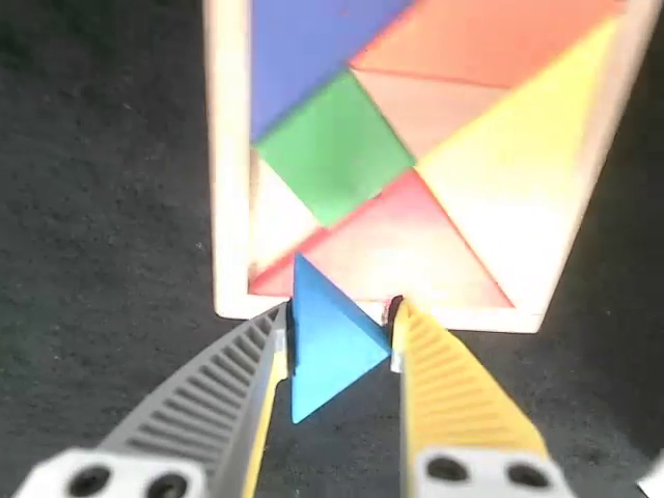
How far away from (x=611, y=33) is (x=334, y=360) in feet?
0.394

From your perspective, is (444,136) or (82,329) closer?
(444,136)

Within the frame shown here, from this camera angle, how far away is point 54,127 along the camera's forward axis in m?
0.140

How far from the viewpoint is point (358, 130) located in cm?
14.3

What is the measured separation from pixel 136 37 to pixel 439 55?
3.32 inches

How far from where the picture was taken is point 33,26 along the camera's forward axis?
0.418 ft

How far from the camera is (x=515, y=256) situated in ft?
0.556

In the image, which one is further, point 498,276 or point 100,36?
point 498,276

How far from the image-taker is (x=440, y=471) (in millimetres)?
76

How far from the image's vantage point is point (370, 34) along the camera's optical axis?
0.132m

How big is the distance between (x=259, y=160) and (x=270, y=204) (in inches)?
0.60

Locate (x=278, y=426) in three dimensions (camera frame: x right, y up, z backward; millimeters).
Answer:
(-18, -79, -205)

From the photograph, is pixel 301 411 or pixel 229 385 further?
pixel 301 411

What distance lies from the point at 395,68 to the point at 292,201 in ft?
0.169

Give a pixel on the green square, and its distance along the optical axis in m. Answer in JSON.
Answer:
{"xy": [334, 144], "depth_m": 0.145}

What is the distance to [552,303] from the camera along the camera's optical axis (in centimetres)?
18.3

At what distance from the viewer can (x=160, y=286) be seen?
6.65 inches

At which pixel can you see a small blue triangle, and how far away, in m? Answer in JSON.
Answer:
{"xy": [327, 352], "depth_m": 0.124}

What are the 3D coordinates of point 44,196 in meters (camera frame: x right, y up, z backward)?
(-0.088, 0.015, -0.150)
